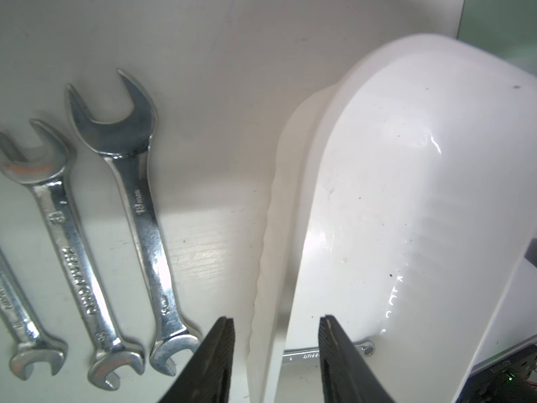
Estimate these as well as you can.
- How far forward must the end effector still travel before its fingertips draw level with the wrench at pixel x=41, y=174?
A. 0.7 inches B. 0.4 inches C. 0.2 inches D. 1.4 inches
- D.
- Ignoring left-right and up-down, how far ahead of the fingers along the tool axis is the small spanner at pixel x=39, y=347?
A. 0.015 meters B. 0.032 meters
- A.
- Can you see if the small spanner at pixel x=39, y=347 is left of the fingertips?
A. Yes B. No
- A.
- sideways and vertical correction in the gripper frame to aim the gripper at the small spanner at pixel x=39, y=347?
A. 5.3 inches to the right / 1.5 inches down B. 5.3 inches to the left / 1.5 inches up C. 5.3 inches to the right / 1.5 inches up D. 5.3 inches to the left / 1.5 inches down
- D.
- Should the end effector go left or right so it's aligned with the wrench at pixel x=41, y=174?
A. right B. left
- B.
